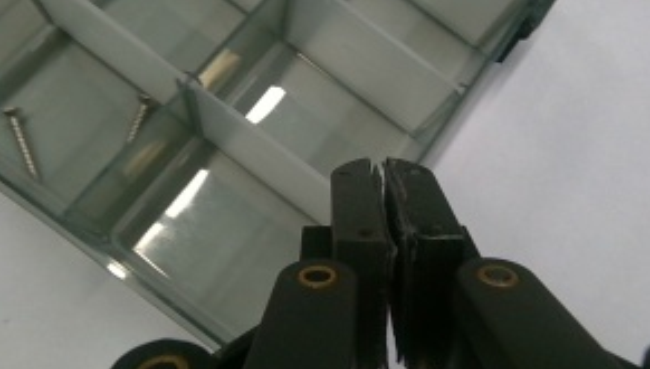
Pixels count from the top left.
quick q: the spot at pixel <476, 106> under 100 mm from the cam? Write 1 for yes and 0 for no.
0
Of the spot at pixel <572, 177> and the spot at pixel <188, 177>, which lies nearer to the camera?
spot at pixel <188, 177>
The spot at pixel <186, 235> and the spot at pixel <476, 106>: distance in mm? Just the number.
123
